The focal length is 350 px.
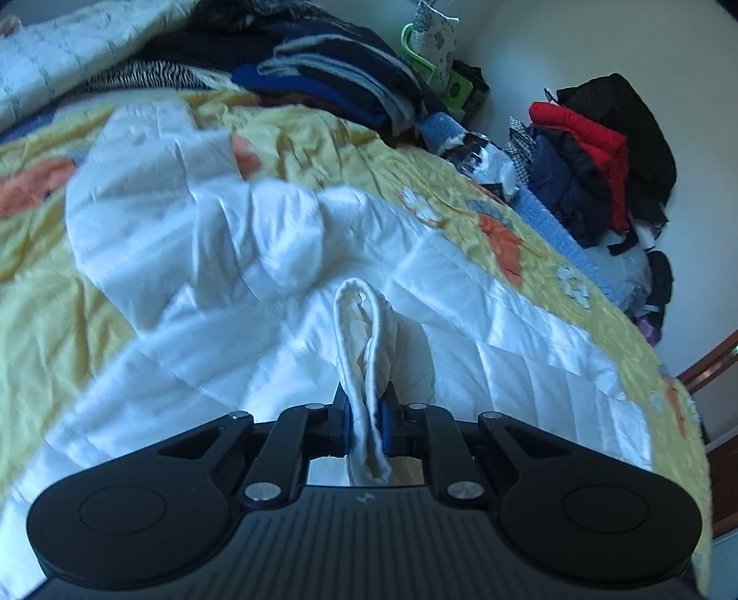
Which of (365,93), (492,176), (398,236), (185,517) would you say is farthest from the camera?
(492,176)

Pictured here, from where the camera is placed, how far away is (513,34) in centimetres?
166.4

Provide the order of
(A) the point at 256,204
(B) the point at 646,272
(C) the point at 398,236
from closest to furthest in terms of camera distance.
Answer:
(A) the point at 256,204, (C) the point at 398,236, (B) the point at 646,272

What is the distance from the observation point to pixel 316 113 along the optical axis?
0.377m

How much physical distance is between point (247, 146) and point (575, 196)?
4.293 feet

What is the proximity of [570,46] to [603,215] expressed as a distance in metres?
1.323

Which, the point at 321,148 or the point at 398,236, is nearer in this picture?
the point at 398,236

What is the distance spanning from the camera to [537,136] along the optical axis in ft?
4.044

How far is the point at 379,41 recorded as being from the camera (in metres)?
0.601

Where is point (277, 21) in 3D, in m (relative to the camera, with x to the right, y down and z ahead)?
(-0.172, -0.567, 0.491)

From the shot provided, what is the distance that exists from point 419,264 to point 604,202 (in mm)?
1335

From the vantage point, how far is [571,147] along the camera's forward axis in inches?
44.08

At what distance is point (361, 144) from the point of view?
0.444 metres

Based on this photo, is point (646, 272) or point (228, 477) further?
point (646, 272)

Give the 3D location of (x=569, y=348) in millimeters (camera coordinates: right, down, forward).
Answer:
(205, 40, 299)

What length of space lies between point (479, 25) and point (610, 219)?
1.770 metres

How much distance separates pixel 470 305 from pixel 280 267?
0.491 ft

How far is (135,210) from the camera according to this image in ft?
0.622

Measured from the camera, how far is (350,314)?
0.144 meters

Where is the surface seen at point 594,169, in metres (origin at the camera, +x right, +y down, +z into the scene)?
(0.900, -0.542, 1.050)

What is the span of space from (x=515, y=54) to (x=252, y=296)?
8.327 feet

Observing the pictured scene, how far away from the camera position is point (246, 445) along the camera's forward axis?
83 mm
